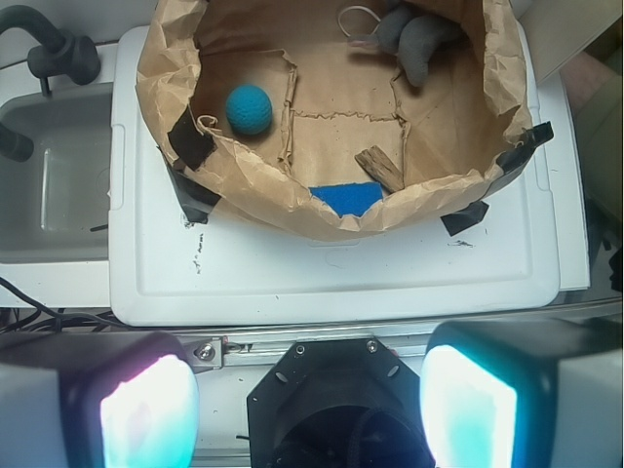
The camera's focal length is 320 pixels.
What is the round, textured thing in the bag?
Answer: A blue ball.
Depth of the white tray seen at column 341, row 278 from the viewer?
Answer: It's 286 mm away.
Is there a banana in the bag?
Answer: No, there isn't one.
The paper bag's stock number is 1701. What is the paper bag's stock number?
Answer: 1701
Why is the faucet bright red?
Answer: The faucet isn't red; it's dark grey.
